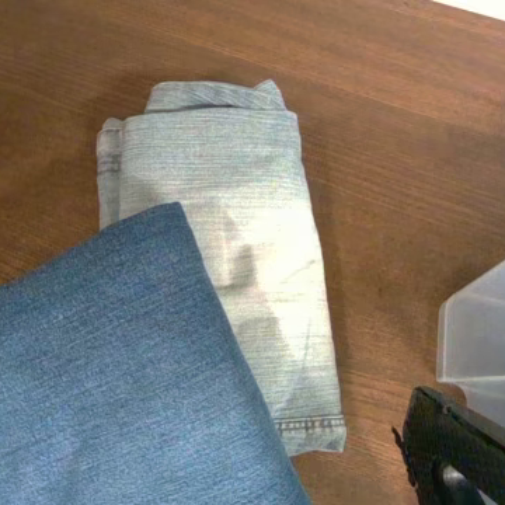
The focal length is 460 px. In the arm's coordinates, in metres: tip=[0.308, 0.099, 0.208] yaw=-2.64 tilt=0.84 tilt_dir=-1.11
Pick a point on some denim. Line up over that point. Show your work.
Denim: pixel (89, 362)
Going straight down, the gripper lands at: (171, 429)
Gap right in the image ≈ -0.042 m
Gap up in the image ≈ 0.031 m
Image right, in the arm's axes = (cos(yaw), sin(yaw)) = (cos(-2.64), sin(-2.64)) = (-0.877, -0.481)
Image up, in the arm's axes = (-sin(yaw), cos(yaw)) = (0.481, -0.877)
Move = gap right × image right + gap up × image up = -0.042 × (-0.877, -0.481) + 0.031 × (0.481, -0.877) = (0.052, -0.007) m
Target = tip + move = (0.308, 0.099) + (0.052, -0.007) = (0.360, 0.092) m
Length of the move = √(0.052² + (-0.007)²) = 0.052 m
Lined up before moving (within 0.02 m)? 0.052 ≥ 0.02, so no
